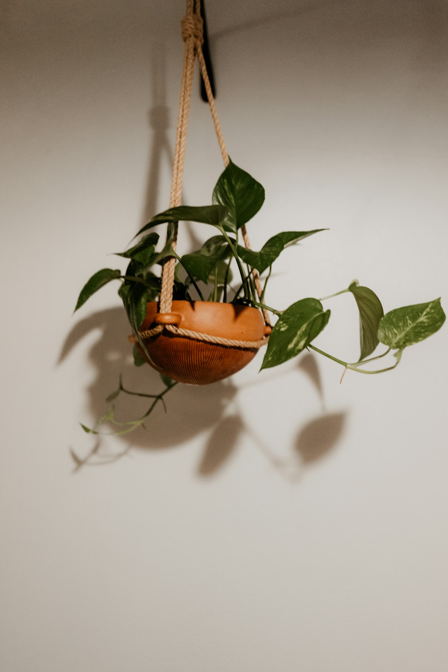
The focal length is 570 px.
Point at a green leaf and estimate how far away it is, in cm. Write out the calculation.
Pixel: (188, 215)
Opposite edges: (140, 228), (226, 211)
Span in pixels = √((226 - 140)² + (228 - 211)²) = 88 px
Real span ≈ 11.0 cm
Depth = focal length · real span / span in pixels = 570 · 11.0 / 88 = 71.2 cm
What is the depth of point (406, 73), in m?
1.027
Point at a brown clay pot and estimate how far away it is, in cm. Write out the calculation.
Pixel: (200, 352)
Opposite edges: (138, 348), (270, 330)
Span in pixels = √((270 - 138)² + (348 - 330)²) = 133 px
Real span ≈ 17.5 cm
Depth = focal length · real span / span in pixels = 570 · 17.5 / 133 = 75.0 cm
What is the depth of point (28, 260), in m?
1.109
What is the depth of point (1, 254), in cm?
111.9
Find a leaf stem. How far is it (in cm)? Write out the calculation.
Pixel: (352, 366)
Opposite edges: (307, 346), (391, 370)
Span in pixels = √((391 - 307)² + (370 - 346)²) = 87 px
Real span ≈ 11.9 cm
Depth = focal length · real span / span in pixels = 570 · 11.9 / 87 = 78.0 cm
